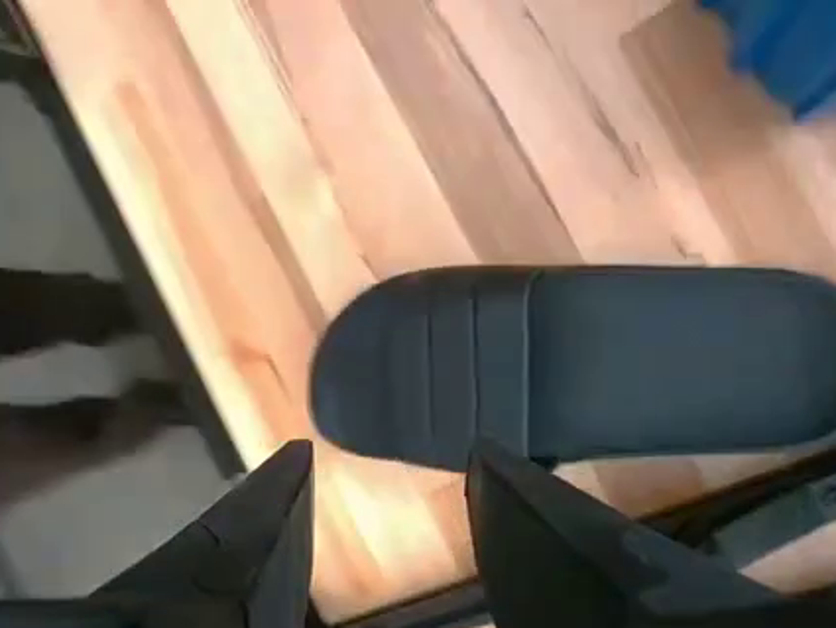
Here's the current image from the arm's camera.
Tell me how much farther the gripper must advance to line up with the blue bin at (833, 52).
15.0 cm
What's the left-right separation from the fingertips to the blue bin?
16.3 cm right
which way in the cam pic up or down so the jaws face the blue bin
up
